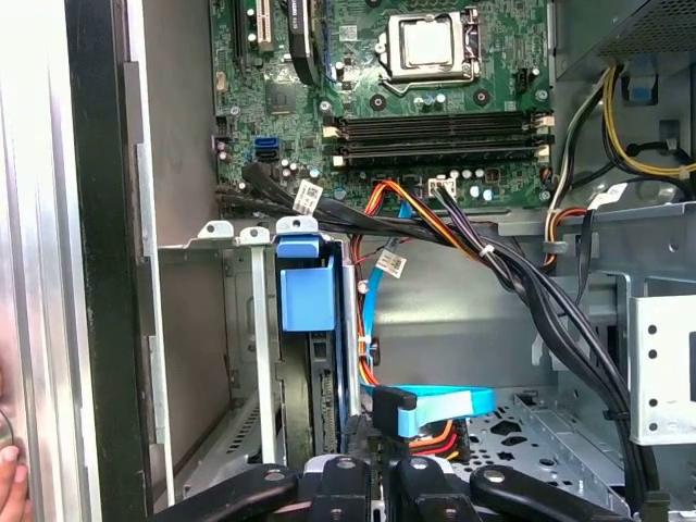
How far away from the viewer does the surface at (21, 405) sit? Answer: approx. 13.8 in
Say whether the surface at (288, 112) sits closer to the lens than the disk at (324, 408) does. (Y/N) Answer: N
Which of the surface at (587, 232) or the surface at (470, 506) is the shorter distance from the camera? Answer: the surface at (470, 506)
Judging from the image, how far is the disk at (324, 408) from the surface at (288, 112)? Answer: approx. 8.6 in
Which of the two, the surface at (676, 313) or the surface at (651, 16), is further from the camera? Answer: the surface at (651, 16)
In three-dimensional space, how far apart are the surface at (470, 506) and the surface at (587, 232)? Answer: approx. 8.4 in
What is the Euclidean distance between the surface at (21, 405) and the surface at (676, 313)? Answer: approx. 17.8 in
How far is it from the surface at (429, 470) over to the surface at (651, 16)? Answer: approx. 10.6 in
